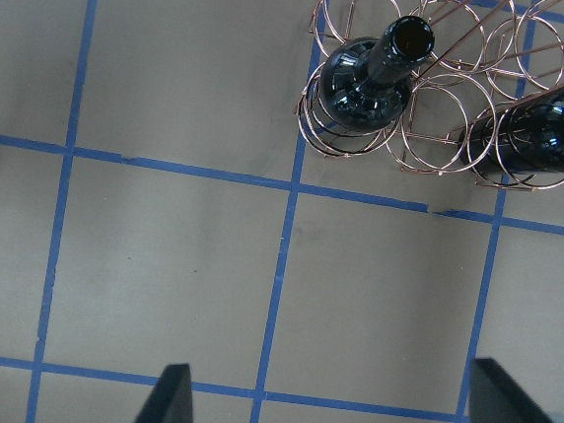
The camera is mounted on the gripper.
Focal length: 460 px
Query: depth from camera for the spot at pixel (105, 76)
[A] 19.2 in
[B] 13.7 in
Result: [A] 19.2 in
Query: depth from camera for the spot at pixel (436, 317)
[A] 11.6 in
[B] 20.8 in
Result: [B] 20.8 in
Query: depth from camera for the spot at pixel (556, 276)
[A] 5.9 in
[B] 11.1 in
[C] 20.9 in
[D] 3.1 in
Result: [C] 20.9 in
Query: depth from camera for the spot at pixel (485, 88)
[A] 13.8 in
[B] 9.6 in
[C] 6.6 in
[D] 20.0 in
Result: [D] 20.0 in
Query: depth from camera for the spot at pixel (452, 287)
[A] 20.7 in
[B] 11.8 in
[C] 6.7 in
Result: [A] 20.7 in
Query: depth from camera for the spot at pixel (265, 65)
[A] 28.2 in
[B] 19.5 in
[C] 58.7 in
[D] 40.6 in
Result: [B] 19.5 in
